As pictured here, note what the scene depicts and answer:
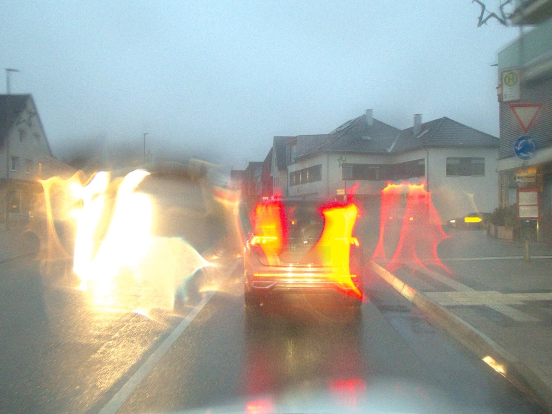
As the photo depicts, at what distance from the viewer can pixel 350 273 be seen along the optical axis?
25.3 ft

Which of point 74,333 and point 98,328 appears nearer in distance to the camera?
point 74,333

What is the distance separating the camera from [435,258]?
46.5 feet

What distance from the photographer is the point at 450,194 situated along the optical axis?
5348cm

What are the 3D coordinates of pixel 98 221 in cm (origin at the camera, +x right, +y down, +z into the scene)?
(-866, 66, 2753)

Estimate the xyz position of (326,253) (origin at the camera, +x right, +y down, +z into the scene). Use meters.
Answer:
(0.70, 0.62, 7.70)

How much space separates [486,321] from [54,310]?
5.71 meters

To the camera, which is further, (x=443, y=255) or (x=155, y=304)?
(x=443, y=255)

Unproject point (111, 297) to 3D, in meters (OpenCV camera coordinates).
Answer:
(-2.64, 1.39, 9.06)

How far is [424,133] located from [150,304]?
51.0m

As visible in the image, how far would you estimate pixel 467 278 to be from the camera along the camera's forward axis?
10.3 metres

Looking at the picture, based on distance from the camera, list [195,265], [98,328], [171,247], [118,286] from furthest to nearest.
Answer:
[171,247], [195,265], [118,286], [98,328]

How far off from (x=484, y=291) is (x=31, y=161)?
5944 cm

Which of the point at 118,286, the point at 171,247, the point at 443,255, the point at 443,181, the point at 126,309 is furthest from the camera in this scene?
the point at 443,181

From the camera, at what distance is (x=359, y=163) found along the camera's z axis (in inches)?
2374

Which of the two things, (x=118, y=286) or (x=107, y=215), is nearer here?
(x=118, y=286)

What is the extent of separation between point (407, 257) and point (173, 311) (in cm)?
807

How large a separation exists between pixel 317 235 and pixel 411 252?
9311 mm

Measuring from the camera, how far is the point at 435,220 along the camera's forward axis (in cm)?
5338

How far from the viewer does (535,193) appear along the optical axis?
22.7 m

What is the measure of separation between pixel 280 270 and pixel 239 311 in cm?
92

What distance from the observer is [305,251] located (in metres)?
7.72

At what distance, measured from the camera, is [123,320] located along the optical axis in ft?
24.3
